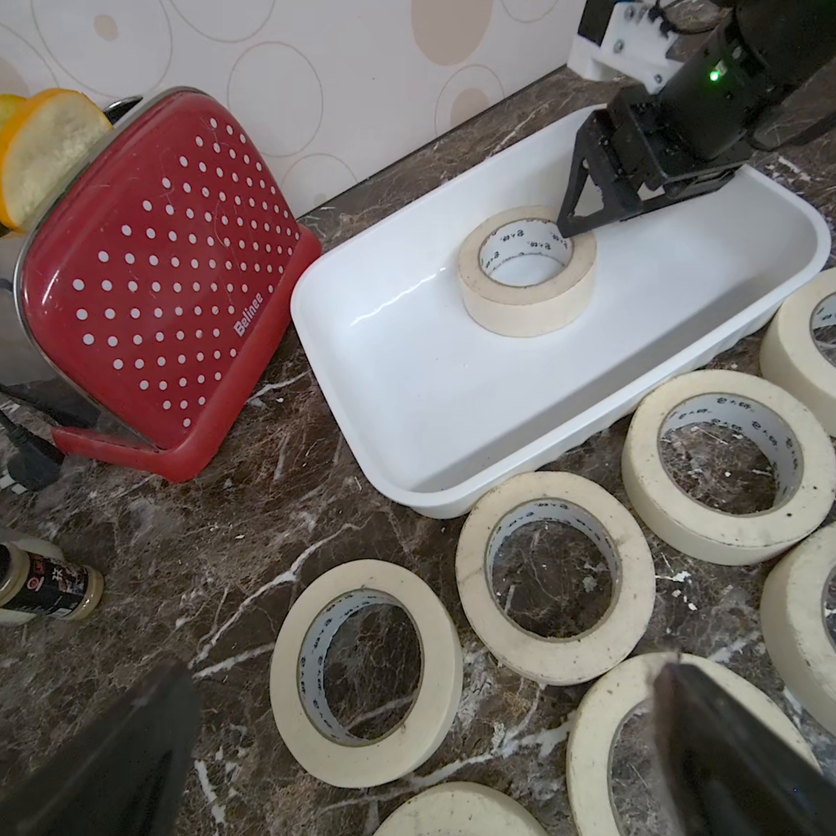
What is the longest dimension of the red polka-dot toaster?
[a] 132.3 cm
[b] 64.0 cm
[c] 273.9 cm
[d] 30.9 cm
d
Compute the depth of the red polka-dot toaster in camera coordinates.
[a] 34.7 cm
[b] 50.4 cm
a
